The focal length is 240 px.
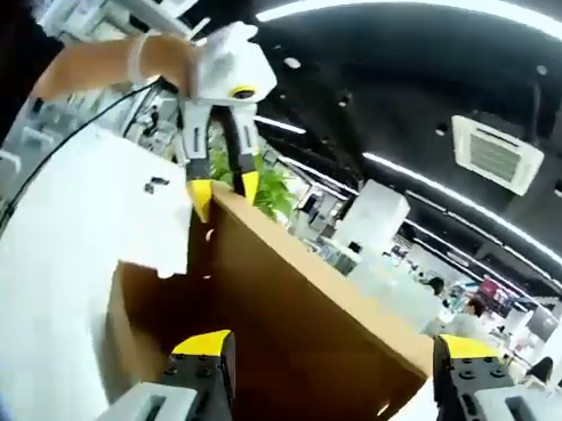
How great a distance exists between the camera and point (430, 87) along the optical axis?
1899 mm

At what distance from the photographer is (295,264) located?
0.514ft

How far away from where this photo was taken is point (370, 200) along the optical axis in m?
5.252

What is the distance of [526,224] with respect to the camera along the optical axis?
2.190 metres

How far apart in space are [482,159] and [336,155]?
11.247 feet

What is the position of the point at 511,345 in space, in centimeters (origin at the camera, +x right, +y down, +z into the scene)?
(285.2, 171.1, 161.4)

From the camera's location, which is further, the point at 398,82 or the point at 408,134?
the point at 408,134

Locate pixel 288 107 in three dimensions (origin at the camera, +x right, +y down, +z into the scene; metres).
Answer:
(0.084, -2.057, 4.528)

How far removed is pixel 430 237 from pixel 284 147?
4178mm

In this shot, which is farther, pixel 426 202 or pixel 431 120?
pixel 426 202

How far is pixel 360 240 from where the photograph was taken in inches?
206.67

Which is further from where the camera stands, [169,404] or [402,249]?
[402,249]

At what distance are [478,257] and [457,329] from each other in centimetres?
365.0

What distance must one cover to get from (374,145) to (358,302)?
4.179 m

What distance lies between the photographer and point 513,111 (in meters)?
1.262

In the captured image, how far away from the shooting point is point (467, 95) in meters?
1.596

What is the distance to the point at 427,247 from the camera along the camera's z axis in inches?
185.88
